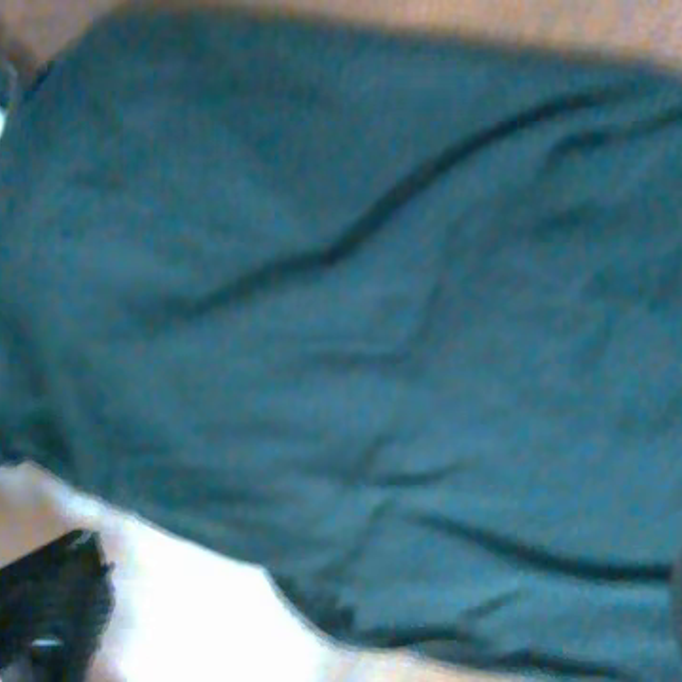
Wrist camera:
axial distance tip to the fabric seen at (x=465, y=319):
15.2 centimetres
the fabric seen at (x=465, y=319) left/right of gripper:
right
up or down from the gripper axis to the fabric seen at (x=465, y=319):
down
